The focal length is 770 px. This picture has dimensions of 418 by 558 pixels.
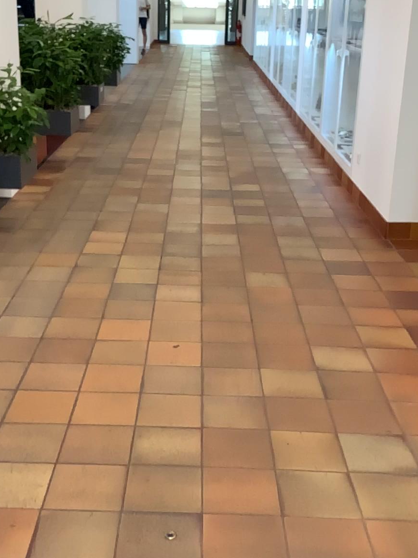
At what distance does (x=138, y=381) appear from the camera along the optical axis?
3301 mm

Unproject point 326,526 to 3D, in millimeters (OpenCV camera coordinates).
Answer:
(361, 761, 2457)

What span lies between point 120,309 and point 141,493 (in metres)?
1.56

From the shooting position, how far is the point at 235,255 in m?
4.87

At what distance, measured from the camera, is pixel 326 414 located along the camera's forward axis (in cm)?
309

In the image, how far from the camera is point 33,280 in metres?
4.37

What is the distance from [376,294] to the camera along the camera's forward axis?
4313mm

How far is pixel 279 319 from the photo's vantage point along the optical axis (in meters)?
3.95

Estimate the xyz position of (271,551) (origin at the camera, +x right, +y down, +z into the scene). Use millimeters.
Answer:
(184, 799, 2341)

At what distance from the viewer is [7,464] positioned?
2.69 meters

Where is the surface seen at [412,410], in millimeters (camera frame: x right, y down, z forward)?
(812, 521, 3149)

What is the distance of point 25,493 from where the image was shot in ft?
8.36

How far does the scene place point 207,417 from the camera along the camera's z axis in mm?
3040
